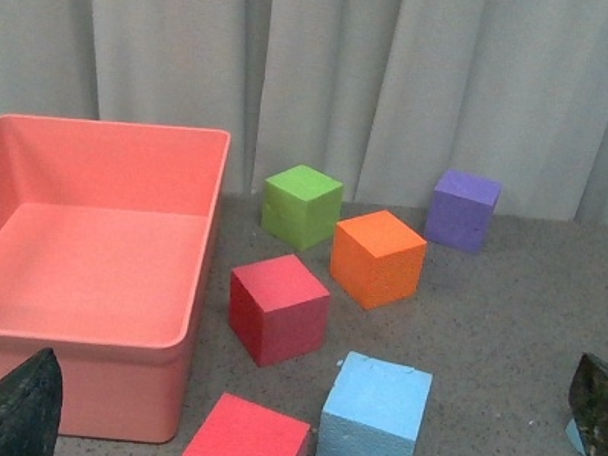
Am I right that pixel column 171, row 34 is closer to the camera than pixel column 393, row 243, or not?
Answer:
Nope.
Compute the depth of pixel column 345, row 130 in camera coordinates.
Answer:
713 mm.
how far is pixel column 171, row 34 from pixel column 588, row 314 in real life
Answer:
503 mm.
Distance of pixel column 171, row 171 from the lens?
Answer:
640 mm.
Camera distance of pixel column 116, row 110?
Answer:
686 mm.
